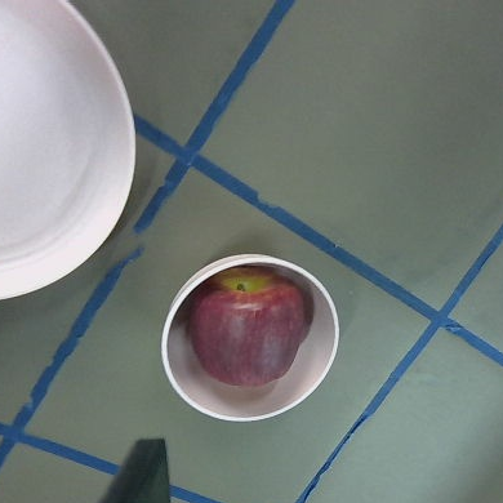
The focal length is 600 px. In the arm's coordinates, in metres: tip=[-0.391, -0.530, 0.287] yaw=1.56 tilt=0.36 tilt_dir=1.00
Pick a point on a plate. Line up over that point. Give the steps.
Plate: at (7, 129)
Where the gripper would land: (202, 213)
Error right in the picture: about -0.110 m
Error up in the picture: about 0.061 m
Picture right, in the arm's axes = (cos(yaw), sin(yaw)) = (cos(1.56), sin(1.56)) = (0.011, 1.000)
Picture up, in the arm's axes = (-sin(yaw), cos(yaw)) = (-1.000, 0.011)
Move = error right * picture right + error up * picture up = -0.110 * (0.011, 1.000) + 0.061 * (-1.000, 0.011) = (-0.062, -0.109) m
Target = tip + move = (-0.391, -0.530) + (-0.062, -0.109) = (-0.453, -0.639) m
Length of the move = sqrt((-0.062)^2 + (-0.109)^2) = 0.125 m
Lined up already (within 0.02 m)? 0.125 >= 0.02, so no
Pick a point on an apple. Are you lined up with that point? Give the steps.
Apple: at (248, 310)
Where the gripper would land: (202, 213)
Error right in the picture: about 0.017 m
Error up in the picture: about -0.050 m
Picture right, in the arm's axes = (cos(yaw), sin(yaw)) = (cos(1.56), sin(1.56)) = (0.011, 1.000)
Picture up, in the arm's axes = (-sin(yaw), cos(yaw)) = (-1.000, 0.011)
Move = error right * picture right + error up * picture up = 0.017 * (0.011, 1.000) + (-0.050) * (-1.000, 0.011) = (0.050, 0.016) m
Target = tip + move = (-0.391, -0.530) + (0.050, 0.016) = (-0.341, -0.514) m
Length of the move = sqrt(0.050^2 + 0.016^2) = 0.052 m
Lined up (within 0.02 m)? 0.052 >= 0.02, so no
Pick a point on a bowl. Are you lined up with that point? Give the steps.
Bowl: at (228, 403)
Where the gripper would land: (202, 213)
Error right in the picture: about 0.003 m
Error up in the picture: about -0.128 m
Picture right, in the arm's axes = (cos(yaw), sin(yaw)) = (cos(1.56), sin(1.56)) = (0.011, 1.000)
Picture up, in the arm's axes = (-sin(yaw), cos(yaw)) = (-1.000, 0.011)
Move = error right * picture right + error up * picture up = 0.003 * (0.011, 1.000) + (-0.128) * (-1.000, 0.011) = (0.128, 0.002) m
Target = tip + move = (-0.391, -0.530) + (0.128, 0.002) = (-0.263, -0.528) m
Length of the move = sqrt(0.128^2 + 0.002^2) = 0.128 m
Lined up (within 0.02 m)? 0.128 >= 0.02, so no
